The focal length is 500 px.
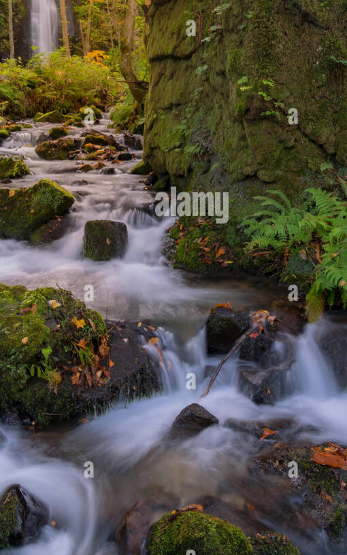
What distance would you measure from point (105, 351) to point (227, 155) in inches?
150

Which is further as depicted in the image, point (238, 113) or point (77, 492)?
point (238, 113)

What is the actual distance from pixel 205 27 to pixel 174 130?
1.83 m

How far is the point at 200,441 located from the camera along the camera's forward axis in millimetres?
4881

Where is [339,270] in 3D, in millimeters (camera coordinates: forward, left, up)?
(5558, -1879, 93)

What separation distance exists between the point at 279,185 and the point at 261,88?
1.38 metres

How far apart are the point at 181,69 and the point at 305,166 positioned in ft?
12.1

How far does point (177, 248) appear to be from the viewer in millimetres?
8147

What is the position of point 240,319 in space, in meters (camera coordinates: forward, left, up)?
(6.01, -0.81, -0.49)

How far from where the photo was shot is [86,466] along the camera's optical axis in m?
4.72

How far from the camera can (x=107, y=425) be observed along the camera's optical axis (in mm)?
5176

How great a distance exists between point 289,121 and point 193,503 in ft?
16.6

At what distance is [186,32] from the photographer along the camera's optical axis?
8.73 metres

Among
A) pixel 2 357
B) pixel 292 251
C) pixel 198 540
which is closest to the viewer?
pixel 198 540

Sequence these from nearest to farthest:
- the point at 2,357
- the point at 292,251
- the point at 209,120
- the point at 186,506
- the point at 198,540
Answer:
the point at 198,540, the point at 186,506, the point at 2,357, the point at 292,251, the point at 209,120

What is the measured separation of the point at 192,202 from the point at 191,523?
5541mm

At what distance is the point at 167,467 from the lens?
4615 millimetres

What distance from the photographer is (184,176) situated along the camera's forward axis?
889 cm

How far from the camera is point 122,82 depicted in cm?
2016

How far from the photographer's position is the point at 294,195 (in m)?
6.90

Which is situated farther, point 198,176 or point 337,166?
point 198,176

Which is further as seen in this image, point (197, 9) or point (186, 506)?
point (197, 9)

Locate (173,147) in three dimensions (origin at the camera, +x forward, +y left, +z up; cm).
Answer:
(905, -1, 242)
